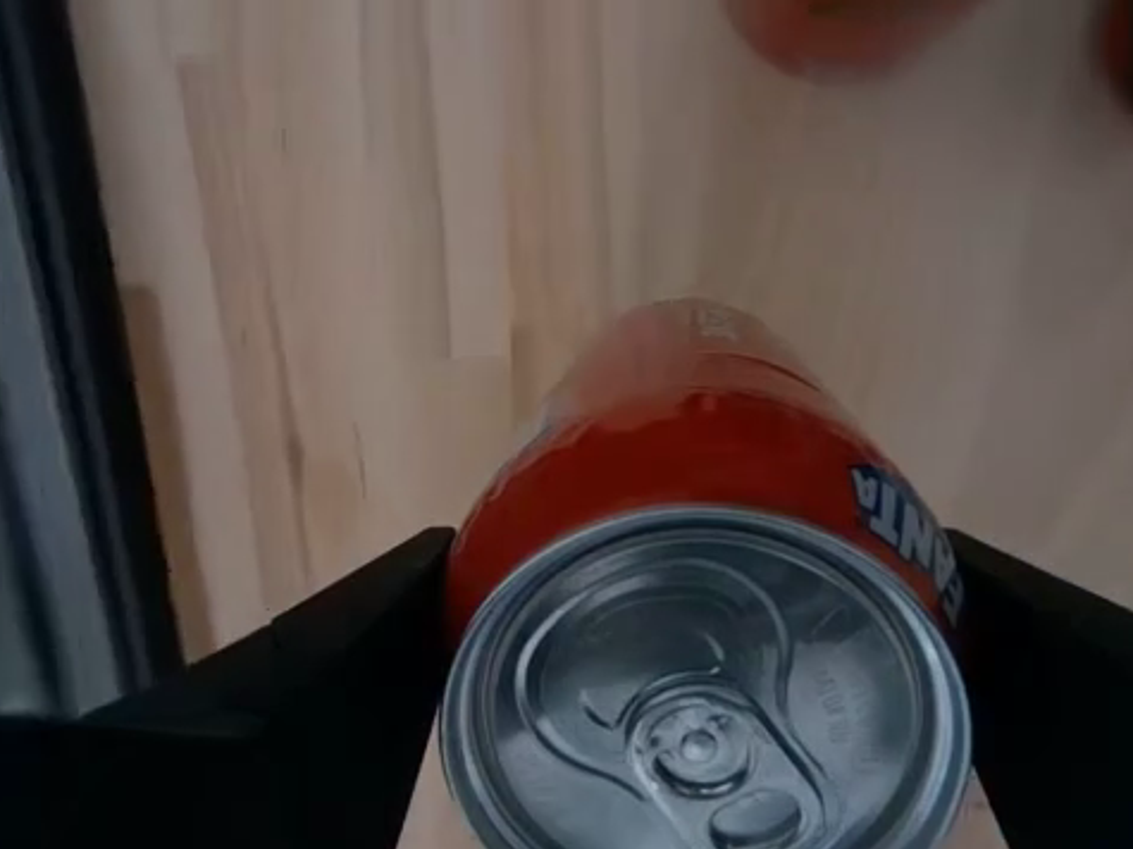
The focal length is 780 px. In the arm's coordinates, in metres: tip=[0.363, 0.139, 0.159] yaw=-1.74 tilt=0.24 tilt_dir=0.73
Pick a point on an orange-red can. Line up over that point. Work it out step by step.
Orange-red can: pixel (685, 480)
Going straight down, the gripper lands at: (690, 571)
Gap right in the image ≈ 0.002 m
Gap up in the image ≈ 0.021 m
Image right, in the arm's axes = (cos(yaw), sin(yaw)) = (cos(-1.74), sin(-1.74)) = (-0.168, -0.986)
Image up, in the arm's axes = (-sin(yaw), cos(yaw)) = (0.986, -0.168)
Move = gap right * image right + gap up * image up = 0.002 * (-0.168, -0.986) + 0.021 * (0.986, -0.168) = (0.020, -0.006) m
New position = tip + move = (0.363, 0.139) + (0.020, -0.006) = (0.383, 0.133) m
Distance to move = sqrt(0.020^2 + (-0.006)^2) = 0.021 m
Lined up before the move (within 0.02 m)? 0.021 >= 0.02, so no
